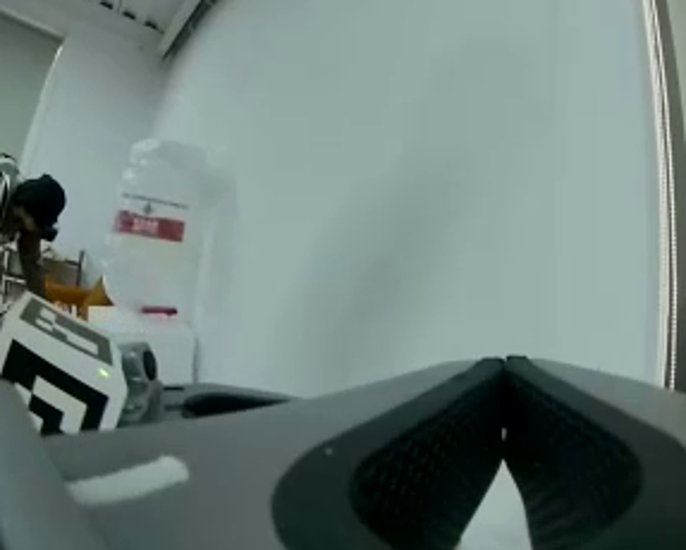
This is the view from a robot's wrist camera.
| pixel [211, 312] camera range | 1.033 m |
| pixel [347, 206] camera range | 0.573 m |
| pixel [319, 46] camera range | 0.744 m |
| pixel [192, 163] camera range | 1.077 m |
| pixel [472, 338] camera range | 0.376 m |
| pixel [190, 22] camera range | 2.725 m |
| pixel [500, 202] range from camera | 0.350 m |
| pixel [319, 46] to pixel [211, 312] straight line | 0.710 m |
